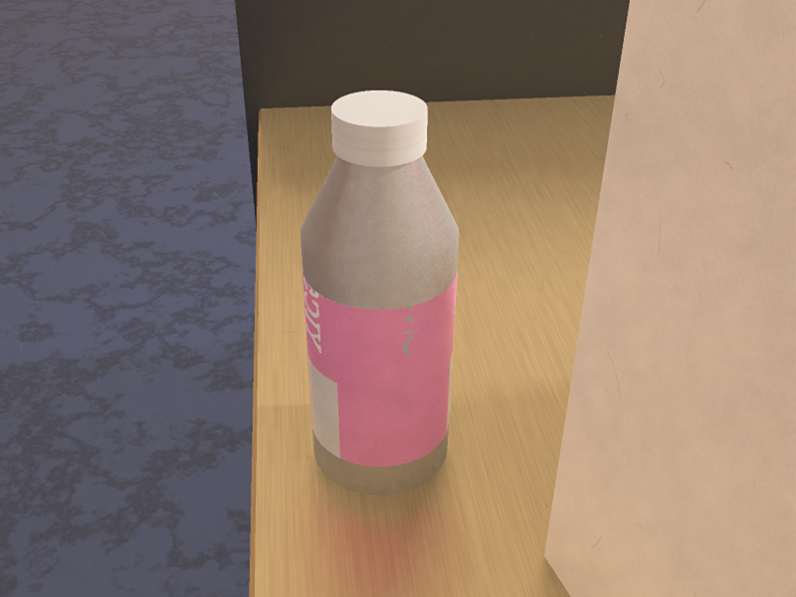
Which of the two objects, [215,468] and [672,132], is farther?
[215,468]

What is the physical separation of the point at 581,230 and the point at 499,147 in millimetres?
119

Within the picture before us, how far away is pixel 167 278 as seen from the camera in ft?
5.375

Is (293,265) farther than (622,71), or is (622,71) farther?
(293,265)

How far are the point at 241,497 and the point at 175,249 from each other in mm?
694

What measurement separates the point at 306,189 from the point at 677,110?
1.206ft

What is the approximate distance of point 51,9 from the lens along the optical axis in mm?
3095

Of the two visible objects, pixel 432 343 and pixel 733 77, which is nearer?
pixel 733 77

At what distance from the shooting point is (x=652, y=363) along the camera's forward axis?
219 millimetres

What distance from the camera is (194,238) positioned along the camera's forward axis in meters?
1.763

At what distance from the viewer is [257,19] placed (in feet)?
2.004

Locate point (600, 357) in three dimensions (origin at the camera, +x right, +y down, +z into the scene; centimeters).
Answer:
(5.6, 1.6, 24.3)

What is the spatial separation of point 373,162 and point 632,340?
9.5 centimetres

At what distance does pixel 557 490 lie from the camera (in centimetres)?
28.5

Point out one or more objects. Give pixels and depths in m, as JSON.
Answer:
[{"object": "bottle", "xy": [379, 299], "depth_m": 0.279}]

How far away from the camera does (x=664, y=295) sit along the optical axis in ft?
0.686

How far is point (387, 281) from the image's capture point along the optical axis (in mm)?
275

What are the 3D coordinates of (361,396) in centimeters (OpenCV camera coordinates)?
(-1.3, 3.4, 30.2)
